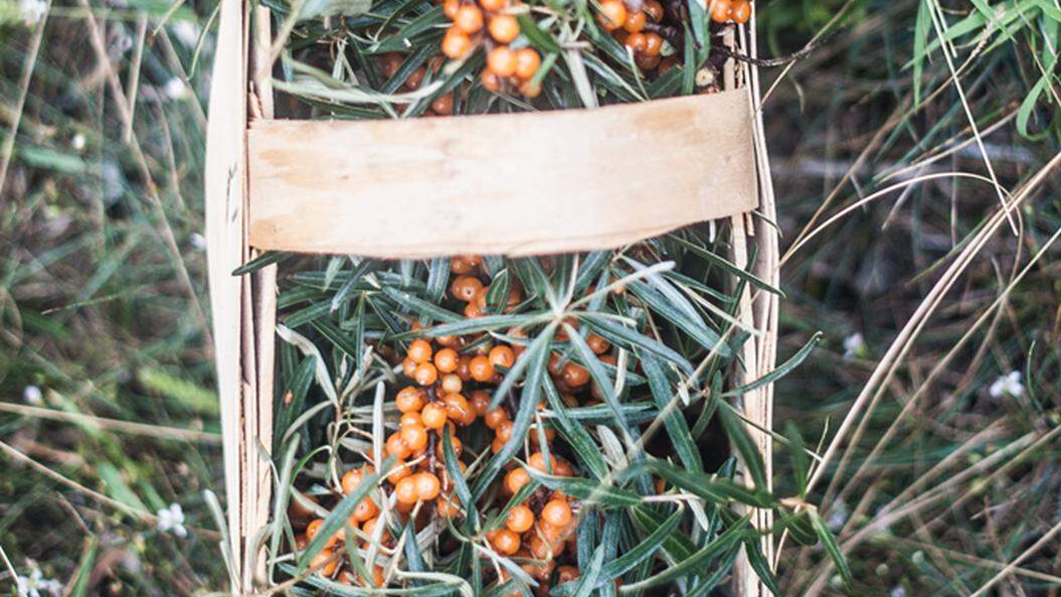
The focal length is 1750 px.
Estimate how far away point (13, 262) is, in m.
0.60
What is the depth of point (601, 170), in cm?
42.0
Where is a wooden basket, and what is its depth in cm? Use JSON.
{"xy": [405, 225], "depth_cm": 42.0}
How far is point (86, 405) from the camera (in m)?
0.60
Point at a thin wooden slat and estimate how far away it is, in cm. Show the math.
Location: (502, 177)
Endpoints: (248, 195), (755, 163)
Span in pixels = √((755 - 248)² + (195 - 163)²) = 508 px
Real span ≈ 12.3 cm
Distance = focal length × real span / span in pixels = 1750 × 12.3 / 508 = 42.4 cm
